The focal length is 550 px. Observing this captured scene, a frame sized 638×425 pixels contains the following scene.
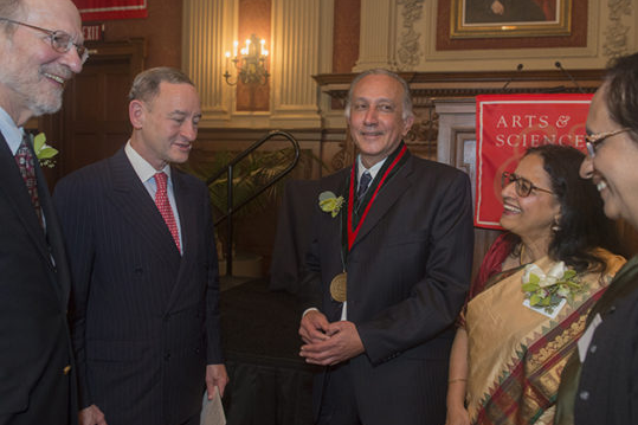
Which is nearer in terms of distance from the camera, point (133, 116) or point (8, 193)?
point (8, 193)

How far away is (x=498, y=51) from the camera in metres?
6.17

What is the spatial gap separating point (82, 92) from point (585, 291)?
8.15 metres

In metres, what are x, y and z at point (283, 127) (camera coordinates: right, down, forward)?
(-0.44, -1.06, 6.81)

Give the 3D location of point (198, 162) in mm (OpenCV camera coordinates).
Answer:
(-1583, -652, 7171)

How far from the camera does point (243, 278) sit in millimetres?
4681

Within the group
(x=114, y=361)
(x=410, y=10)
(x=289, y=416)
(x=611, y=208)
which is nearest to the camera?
(x=611, y=208)

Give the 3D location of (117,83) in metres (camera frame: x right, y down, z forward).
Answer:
(-2.96, -1.90, 8.03)

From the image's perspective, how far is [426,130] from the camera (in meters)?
5.35

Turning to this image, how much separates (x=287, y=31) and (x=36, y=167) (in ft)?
19.5

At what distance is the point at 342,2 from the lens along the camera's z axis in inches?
264

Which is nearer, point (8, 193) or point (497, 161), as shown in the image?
point (8, 193)

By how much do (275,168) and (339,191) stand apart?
3544 millimetres

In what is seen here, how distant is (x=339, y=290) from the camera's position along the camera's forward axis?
182cm

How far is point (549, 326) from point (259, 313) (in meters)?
2.15

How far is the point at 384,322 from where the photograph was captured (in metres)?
1.66

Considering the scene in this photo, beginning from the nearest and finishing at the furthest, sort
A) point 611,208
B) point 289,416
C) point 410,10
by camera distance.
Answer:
1. point 611,208
2. point 289,416
3. point 410,10

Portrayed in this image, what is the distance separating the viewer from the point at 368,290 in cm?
174

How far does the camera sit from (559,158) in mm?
1923

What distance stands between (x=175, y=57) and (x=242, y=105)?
124cm

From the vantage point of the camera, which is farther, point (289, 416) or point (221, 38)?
point (221, 38)

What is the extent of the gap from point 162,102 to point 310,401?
1542 millimetres

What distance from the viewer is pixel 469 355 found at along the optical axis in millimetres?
1864
